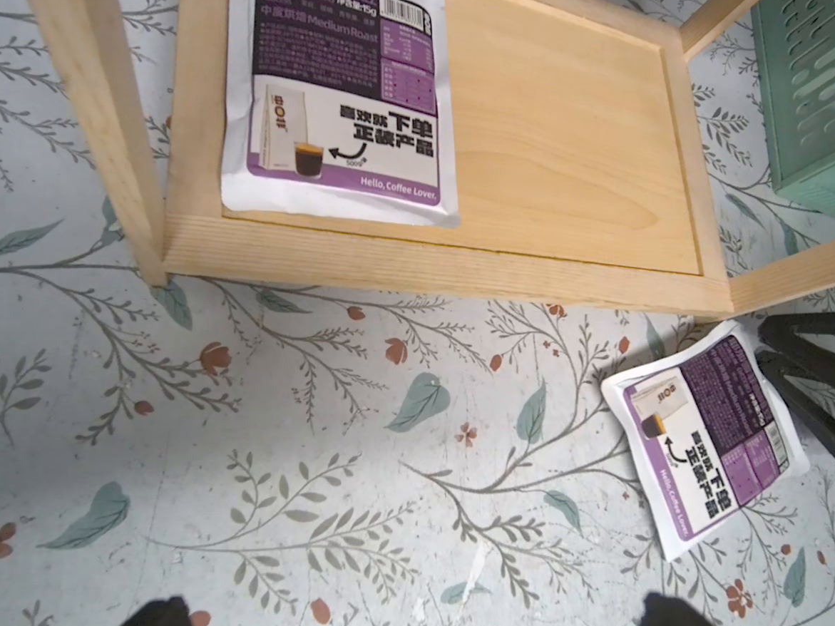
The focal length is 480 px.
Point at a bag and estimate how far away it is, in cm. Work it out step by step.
Pixel: (339, 145)
Endpoints: (227, 70), (447, 79)
Apparent size = sqrt((447 - 227)^2 + (79 - 70)^2) = 220 px
Actual size ≈ 9.5 cm
Distance from the camera = focal length * actual size / apparent size = 480 * 9.5 / 220 = 20.7 cm
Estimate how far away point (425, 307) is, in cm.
22.9
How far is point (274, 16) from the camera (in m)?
0.196
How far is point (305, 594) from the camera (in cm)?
18.5
